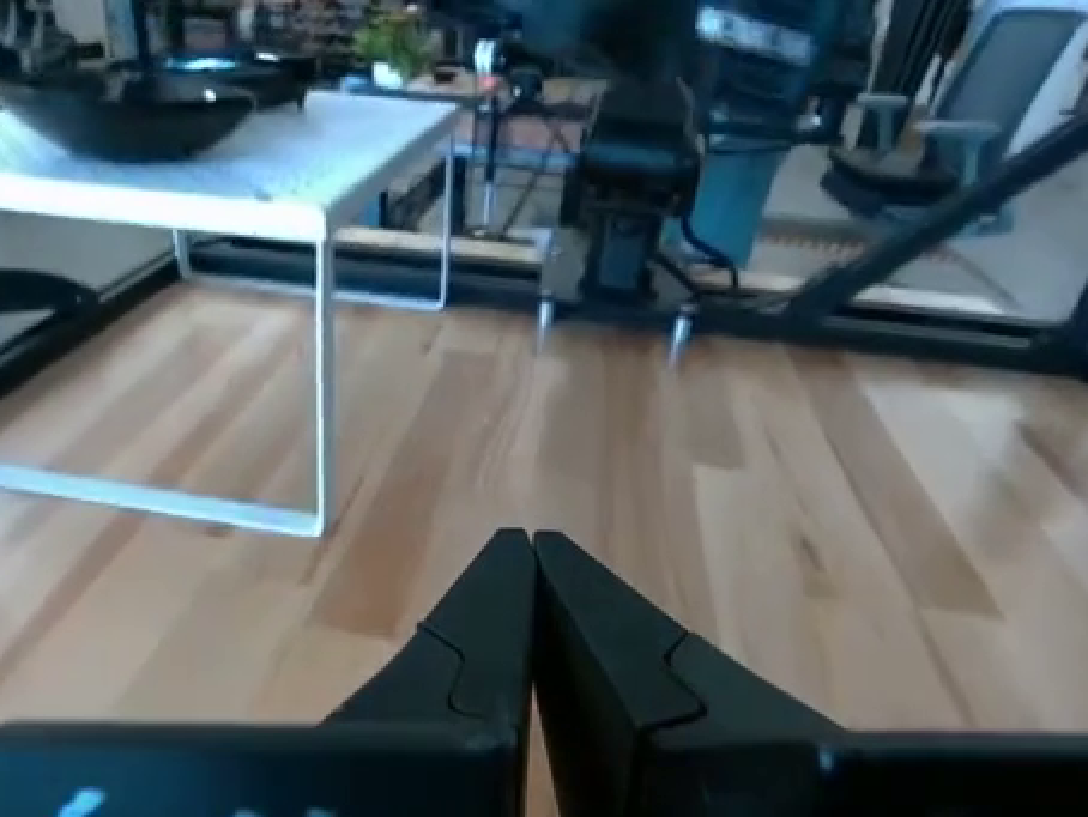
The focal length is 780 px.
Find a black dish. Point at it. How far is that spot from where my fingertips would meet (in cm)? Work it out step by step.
Where the fingertips would meet: at (542, 573), depth ≈ 11.0 cm
Black dish: at (121, 116), depth ≈ 32.1 cm
Ahead = object depth − fingertip depth = 32.1 − 11.0 = 21.1 cm
Right of the fingertips ≈ -15.6 cm
Down from the fingertips ≈ -15.3 cm
Total distance = √(ahead² + right² + down²) = √(21.1² + (-15.6)² + (-15.3)²) = 30.4 cm
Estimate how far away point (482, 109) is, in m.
1.559
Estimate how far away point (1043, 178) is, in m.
0.526
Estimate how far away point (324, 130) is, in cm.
43.5
